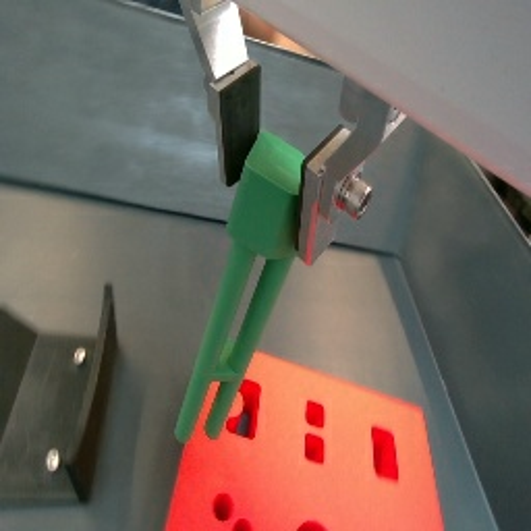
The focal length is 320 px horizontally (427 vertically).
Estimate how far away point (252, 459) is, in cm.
27.1
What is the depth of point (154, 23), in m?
0.45
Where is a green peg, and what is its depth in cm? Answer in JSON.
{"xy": [262, 222], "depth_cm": 13.1}
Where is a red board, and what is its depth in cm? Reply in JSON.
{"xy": [303, 451], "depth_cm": 28.5}
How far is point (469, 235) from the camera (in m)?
0.44
